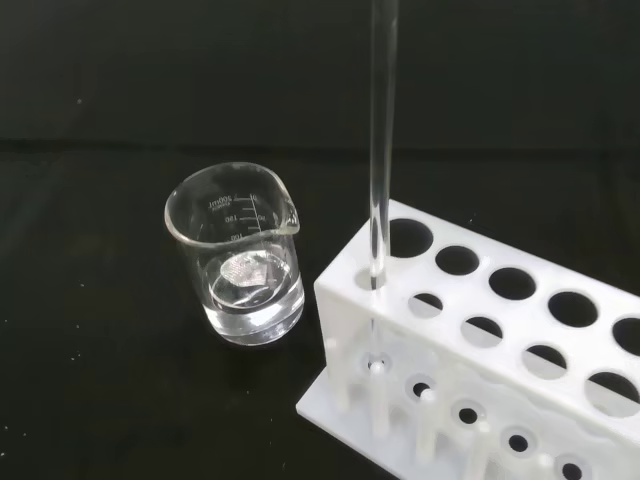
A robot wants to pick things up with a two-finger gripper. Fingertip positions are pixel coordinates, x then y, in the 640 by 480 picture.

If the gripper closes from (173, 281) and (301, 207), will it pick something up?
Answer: Yes

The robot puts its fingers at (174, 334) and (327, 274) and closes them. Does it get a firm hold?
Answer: No

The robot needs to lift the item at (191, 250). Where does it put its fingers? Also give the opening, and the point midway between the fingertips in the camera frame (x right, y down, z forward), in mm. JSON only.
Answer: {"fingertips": [[160, 261], [311, 218]], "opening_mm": 90, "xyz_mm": [-50, -1, 355]}

